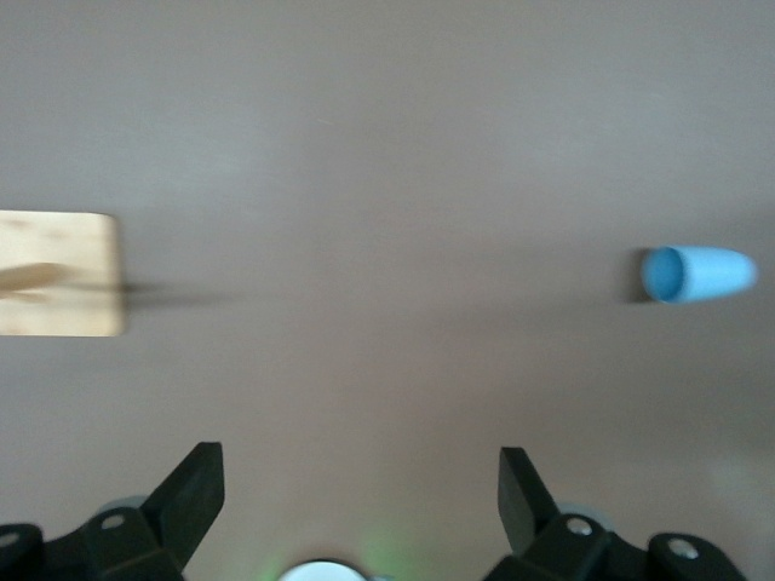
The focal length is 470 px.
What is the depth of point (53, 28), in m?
0.547
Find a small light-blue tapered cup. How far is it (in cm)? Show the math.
Position in the image: (676, 272)
Edges: (699, 247), (699, 299)
Apparent size = 299 - 247 = 52 px
True size ≈ 6.7 cm
Distance from the camera = focal length * true size / apparent size = 470 * 6.7 / 52 = 60.6 cm
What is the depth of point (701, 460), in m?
0.721
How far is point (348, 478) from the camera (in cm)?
68.5
